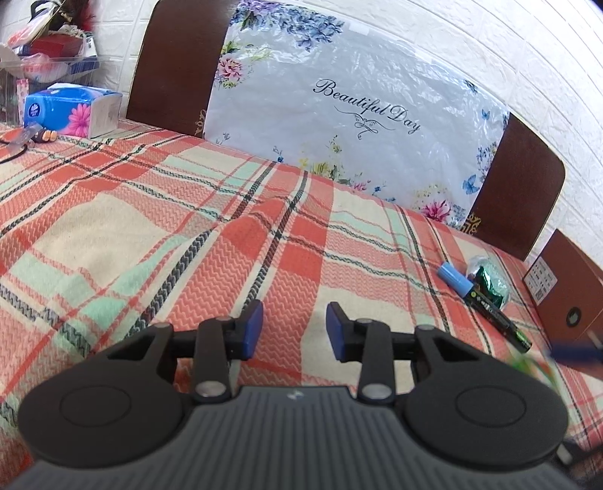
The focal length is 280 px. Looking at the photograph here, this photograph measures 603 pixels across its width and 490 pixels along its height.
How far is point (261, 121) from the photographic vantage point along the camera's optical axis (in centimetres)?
40.1

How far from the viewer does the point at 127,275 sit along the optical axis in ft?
0.459

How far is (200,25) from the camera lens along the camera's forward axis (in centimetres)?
33.1

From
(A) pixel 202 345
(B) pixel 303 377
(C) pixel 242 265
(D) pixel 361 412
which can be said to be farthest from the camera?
(C) pixel 242 265

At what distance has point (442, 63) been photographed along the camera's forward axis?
1.092ft

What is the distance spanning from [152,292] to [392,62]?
0.417 m

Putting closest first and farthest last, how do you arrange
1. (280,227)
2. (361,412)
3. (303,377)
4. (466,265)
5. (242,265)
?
(361,412)
(303,377)
(242,265)
(280,227)
(466,265)

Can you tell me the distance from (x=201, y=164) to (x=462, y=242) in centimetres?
38.4

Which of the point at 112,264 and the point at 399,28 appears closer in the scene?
the point at 112,264

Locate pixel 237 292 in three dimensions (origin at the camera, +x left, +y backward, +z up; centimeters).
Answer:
(3.3, -16.5, -3.0)

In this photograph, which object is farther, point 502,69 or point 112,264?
point 502,69

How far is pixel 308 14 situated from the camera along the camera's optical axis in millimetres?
315

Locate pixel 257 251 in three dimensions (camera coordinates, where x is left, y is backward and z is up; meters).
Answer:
(0.026, -0.204, -0.007)

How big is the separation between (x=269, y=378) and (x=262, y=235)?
0.392ft

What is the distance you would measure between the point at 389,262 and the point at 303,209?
0.324 ft

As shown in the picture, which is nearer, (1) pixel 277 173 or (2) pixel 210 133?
(1) pixel 277 173

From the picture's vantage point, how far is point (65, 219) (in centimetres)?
15.4

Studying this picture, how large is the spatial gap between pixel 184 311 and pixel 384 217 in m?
0.275

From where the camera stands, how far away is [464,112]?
13.85 inches

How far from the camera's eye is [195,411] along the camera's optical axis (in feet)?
0.167

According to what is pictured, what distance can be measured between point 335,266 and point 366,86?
0.292 meters

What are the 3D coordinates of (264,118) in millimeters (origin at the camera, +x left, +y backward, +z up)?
(43, -399, 187)

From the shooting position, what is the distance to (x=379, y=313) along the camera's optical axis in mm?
188
